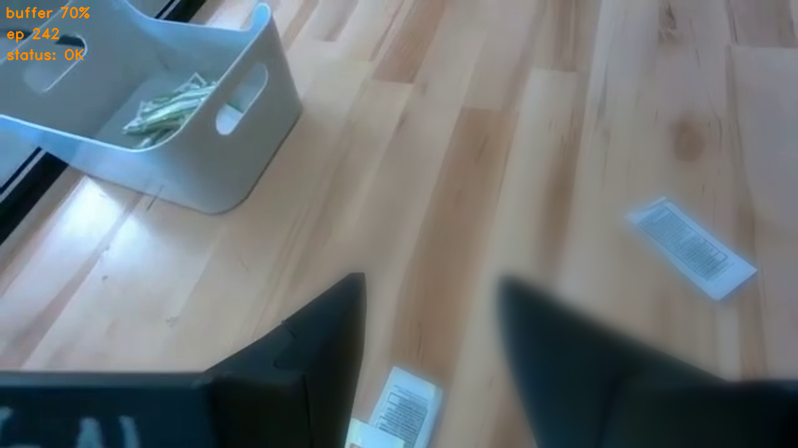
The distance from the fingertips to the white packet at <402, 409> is 126 mm.
